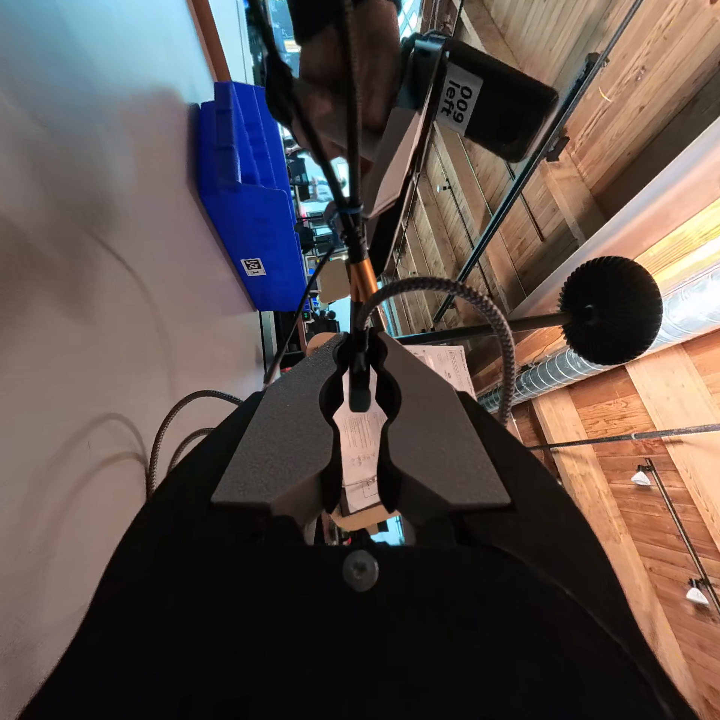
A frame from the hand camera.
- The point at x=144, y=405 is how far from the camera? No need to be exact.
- 191 mm.
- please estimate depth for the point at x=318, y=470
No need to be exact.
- 70 mm.
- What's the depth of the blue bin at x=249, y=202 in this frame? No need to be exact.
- 374 mm.
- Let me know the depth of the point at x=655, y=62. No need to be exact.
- 2140 mm.
